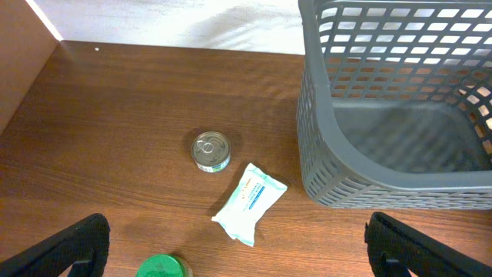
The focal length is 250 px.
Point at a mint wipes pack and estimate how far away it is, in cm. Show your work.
Position in the image: (258, 191)
Edge pixels: (229, 236), (268, 175)
Apparent size = sqrt((268 - 229)^2 + (236 - 175)^2) = 72 px
True size: about 12.7 cm
Distance = focal length * true size / apparent size = 250 * 12.7 / 72 = 44.1 cm
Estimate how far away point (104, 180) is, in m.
0.484
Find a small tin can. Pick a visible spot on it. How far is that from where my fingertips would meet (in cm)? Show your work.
Where the fingertips would meet: at (244, 227), depth: about 9.5 cm
Small tin can: at (211, 147), depth: about 48.5 cm
Forward = object depth - fingertip depth = 48.5 - 9.5 = 39.0 cm
Right of the fingertips: about -6.8 cm
Down from the fingertips: about -1.8 cm
Distance = sqrt(forward^2 + right^2 + down^2) = sqrt(39.0^2 + (-6.8)^2 + (-1.8)^2) = 39.6 cm
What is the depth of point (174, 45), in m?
0.659
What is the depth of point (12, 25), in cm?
53.3
